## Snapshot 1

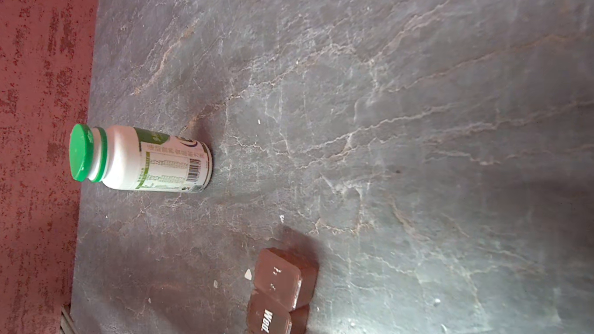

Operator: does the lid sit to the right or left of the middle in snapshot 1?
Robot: left
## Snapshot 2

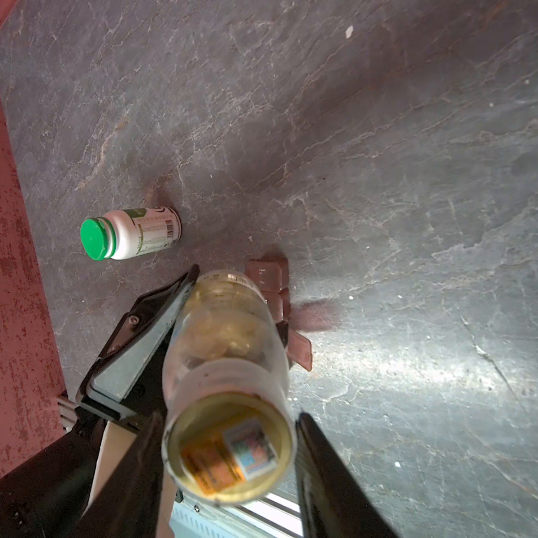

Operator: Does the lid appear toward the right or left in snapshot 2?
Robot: left
